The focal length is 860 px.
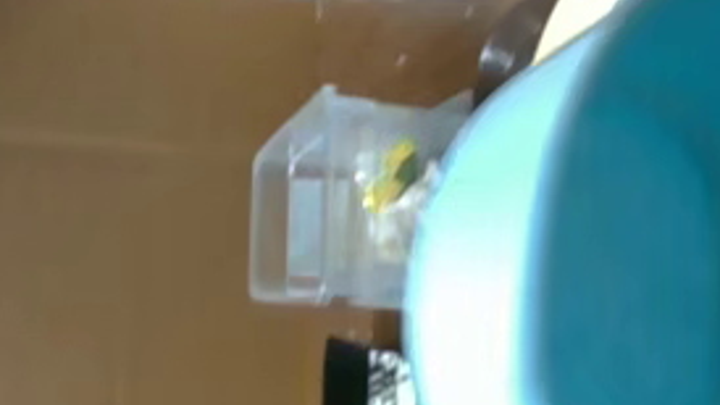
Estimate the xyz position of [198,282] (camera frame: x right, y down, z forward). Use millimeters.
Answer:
(-198, 99, 1092)

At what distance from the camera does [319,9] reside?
1116mm

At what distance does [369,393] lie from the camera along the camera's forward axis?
761 millimetres

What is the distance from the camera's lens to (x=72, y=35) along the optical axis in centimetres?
107.1

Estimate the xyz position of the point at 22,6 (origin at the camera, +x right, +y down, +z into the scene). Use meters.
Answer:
(-0.402, -0.236, 1.061)

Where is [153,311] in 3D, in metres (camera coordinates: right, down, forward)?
(-0.248, 0.133, 1.078)

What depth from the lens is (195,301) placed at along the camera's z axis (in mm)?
1091

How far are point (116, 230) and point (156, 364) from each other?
0.170 metres

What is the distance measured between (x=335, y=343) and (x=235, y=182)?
40.0cm

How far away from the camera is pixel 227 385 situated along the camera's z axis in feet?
3.595

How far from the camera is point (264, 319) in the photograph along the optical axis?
1110 millimetres

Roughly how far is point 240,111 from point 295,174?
33.5cm

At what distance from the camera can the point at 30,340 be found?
1.045 metres

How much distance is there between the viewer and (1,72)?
1052 millimetres

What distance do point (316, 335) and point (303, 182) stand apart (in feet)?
0.915

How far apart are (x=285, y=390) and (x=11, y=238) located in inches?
14.77

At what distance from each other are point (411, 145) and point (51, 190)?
60.7 cm

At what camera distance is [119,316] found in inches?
42.11
